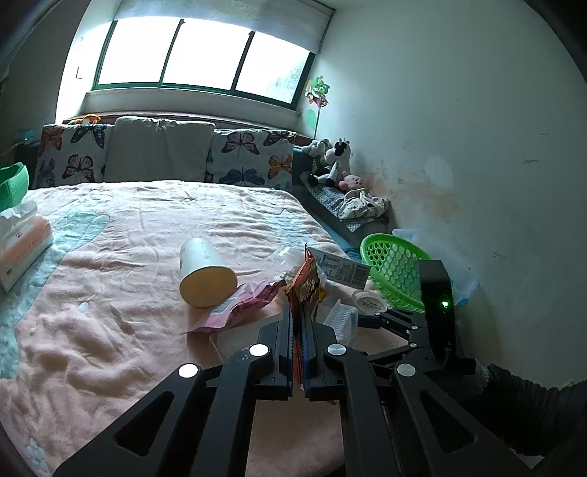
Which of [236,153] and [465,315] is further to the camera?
[236,153]

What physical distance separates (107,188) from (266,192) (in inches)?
18.93

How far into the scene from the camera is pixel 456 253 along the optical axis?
89.9 cm

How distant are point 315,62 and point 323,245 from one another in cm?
222.2

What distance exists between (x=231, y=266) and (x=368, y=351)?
0.253 m

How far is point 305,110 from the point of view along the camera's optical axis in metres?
1.820

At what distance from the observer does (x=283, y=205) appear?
0.637 meters

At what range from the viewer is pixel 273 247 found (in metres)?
0.445

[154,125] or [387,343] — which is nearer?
[387,343]

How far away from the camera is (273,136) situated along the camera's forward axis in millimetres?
1241

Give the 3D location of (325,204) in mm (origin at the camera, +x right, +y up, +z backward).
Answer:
(205, 284, -1385)

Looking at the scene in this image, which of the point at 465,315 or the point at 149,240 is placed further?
the point at 465,315

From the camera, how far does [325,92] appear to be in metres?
1.322

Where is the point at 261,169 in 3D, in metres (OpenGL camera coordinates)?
(-0.183, 0.470, -1.251)

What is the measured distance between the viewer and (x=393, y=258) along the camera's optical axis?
1.995 ft

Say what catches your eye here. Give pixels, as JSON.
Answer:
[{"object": "tissue pack", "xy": [22, 250]}, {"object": "orange snack wrapper", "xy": [306, 281]}]

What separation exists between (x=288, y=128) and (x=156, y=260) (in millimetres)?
2073

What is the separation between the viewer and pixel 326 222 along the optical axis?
140.5 cm
